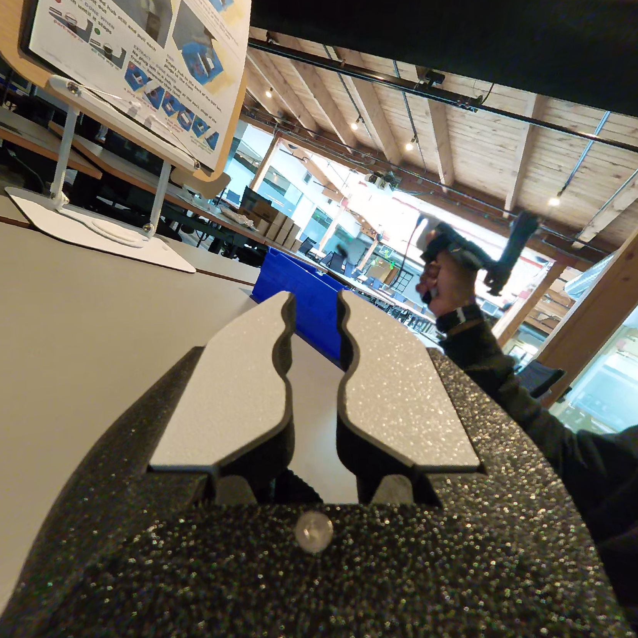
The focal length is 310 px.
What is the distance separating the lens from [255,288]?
0.621 metres

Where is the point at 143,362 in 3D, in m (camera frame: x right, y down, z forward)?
(-0.143, 0.036, 0.250)

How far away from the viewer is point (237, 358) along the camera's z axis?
0.296ft

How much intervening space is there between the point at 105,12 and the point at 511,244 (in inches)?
24.53

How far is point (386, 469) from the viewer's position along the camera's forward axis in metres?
0.067

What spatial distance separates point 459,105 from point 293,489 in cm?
423.9

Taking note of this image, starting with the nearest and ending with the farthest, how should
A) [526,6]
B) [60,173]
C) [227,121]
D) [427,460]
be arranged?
[427,460] < [60,173] < [227,121] < [526,6]

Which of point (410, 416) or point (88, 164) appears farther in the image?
point (88, 164)

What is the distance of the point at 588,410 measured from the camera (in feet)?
12.572

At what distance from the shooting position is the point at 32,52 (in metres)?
0.353

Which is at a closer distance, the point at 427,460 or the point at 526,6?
the point at 427,460

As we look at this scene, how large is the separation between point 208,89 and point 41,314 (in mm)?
494

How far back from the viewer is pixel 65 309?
25.7cm

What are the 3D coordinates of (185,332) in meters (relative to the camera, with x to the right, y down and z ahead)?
(-0.145, 0.015, 0.334)

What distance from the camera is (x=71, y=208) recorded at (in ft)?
1.578

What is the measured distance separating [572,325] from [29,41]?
2011 millimetres

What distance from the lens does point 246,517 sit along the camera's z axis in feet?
0.168
